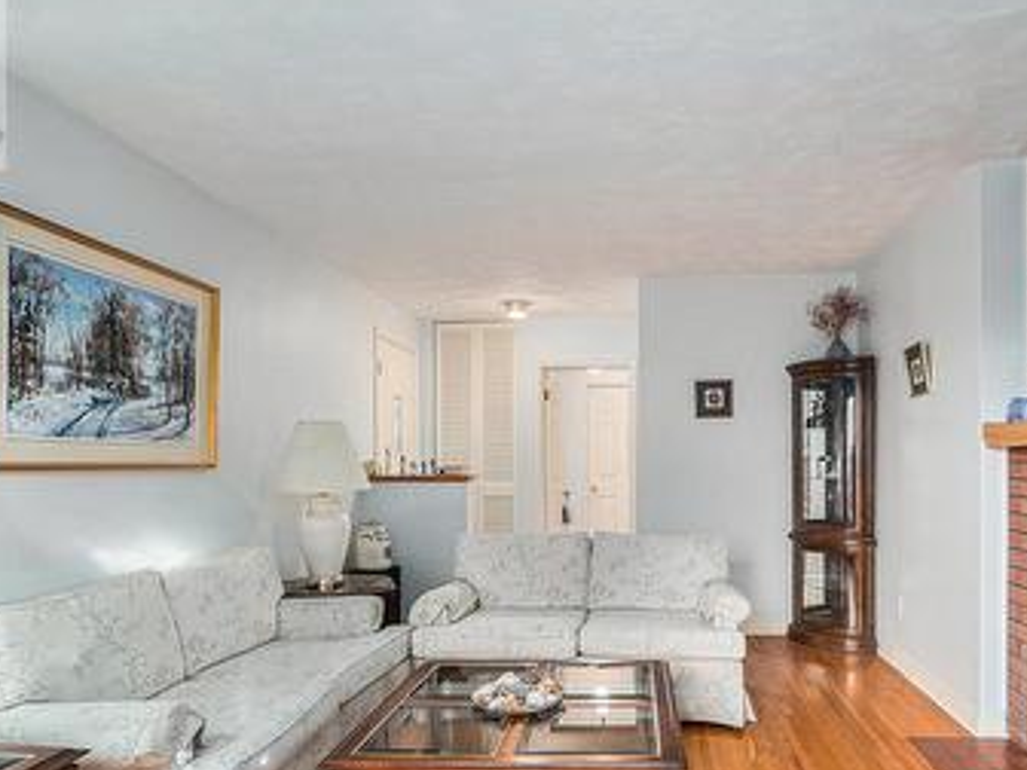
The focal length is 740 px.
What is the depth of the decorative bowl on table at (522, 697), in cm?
248.0
